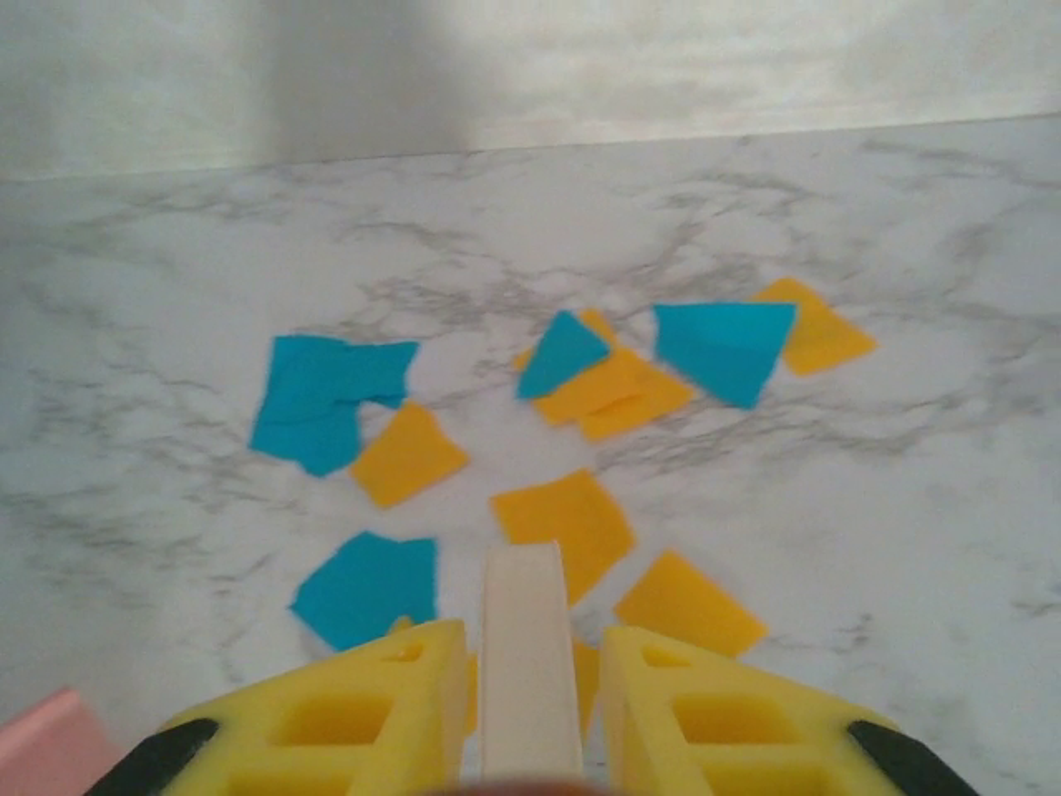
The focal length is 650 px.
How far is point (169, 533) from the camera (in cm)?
32.2
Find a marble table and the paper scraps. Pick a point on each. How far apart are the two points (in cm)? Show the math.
Marble table: at (929, 498), depth ≈ 30.7 cm
Paper scraps: at (566, 523), depth ≈ 31.2 cm
Difference in the image plane ≈ 17.3 cm
Depth difference = 31.2 − 30.7 = 0.5 cm
Distance = √(difference in the image plane² + depth difference²) = √(17.3² + 0.5²) = 17.3 cm
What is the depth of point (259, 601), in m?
0.30
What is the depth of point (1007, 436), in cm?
32.3
